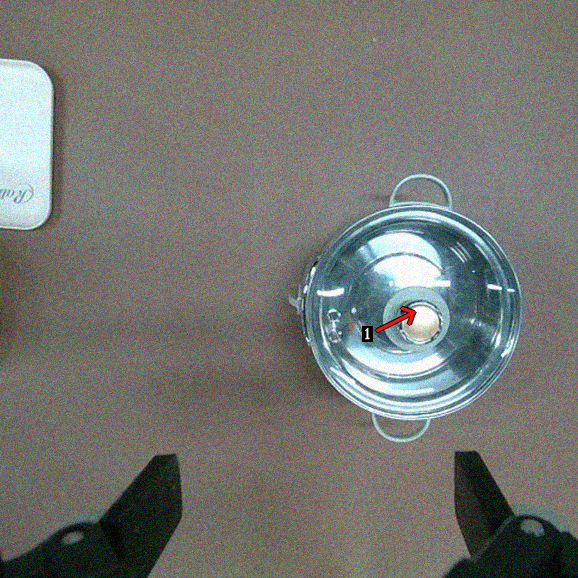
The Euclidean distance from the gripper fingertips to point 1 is 327 mm.
